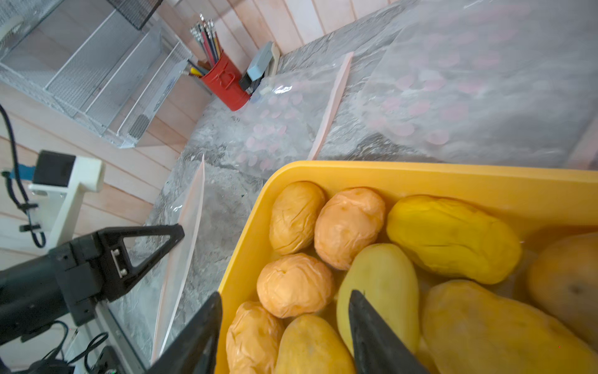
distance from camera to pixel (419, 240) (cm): 17
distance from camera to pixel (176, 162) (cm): 71
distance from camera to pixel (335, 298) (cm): 22
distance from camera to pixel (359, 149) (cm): 31
